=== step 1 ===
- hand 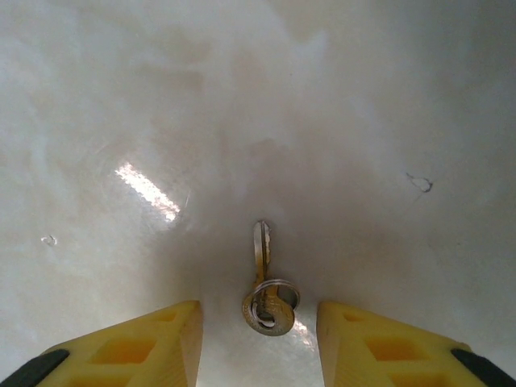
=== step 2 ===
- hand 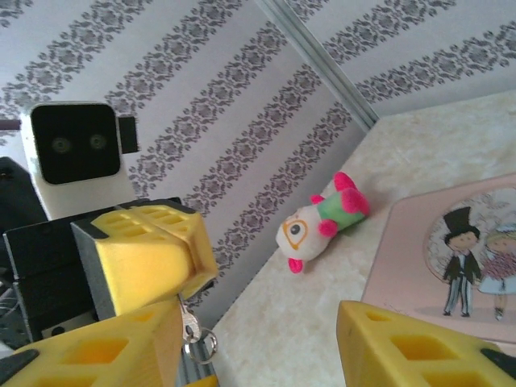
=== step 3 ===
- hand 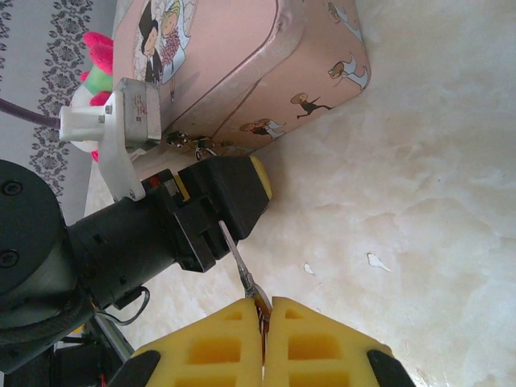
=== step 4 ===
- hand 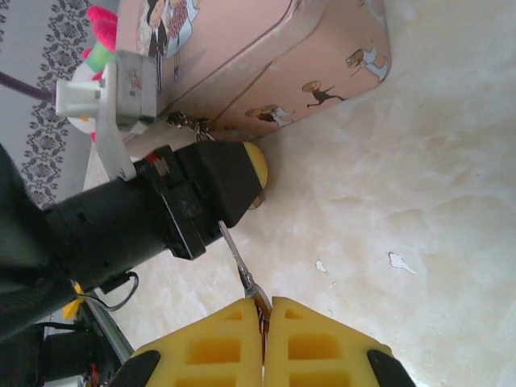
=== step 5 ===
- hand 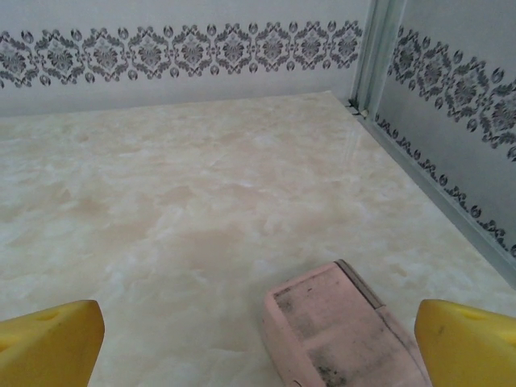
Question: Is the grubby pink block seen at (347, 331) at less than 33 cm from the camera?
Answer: yep

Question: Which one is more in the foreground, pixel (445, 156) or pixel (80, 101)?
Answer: pixel (445, 156)

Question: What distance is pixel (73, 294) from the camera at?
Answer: 23.5 cm

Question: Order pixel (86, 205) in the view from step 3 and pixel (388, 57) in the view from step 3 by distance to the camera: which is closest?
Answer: pixel (388, 57) in the view from step 3

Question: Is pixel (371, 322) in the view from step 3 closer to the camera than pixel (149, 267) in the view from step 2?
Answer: nope

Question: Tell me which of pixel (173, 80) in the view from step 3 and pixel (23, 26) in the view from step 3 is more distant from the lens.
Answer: pixel (23, 26) in the view from step 3

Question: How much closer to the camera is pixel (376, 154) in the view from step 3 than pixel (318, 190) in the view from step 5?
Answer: 13.1 cm

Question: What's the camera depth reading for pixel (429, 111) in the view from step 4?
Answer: 17.2 cm

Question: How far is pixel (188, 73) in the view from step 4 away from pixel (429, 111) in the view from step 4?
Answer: 14.3 cm

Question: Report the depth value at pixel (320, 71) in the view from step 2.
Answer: 82.4 cm

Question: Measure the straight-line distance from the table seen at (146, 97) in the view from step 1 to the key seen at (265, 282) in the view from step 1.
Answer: 6.0 cm

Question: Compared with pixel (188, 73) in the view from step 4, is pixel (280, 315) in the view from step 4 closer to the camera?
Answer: yep

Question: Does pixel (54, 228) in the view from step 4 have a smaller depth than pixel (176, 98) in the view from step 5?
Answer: yep

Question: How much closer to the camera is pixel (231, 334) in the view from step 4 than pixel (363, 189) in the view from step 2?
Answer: 58.9 cm

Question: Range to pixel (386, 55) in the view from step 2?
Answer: 67.7 cm

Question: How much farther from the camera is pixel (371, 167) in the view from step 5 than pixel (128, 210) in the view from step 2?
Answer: 19.6 cm

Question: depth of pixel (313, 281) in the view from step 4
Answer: 21.3 cm

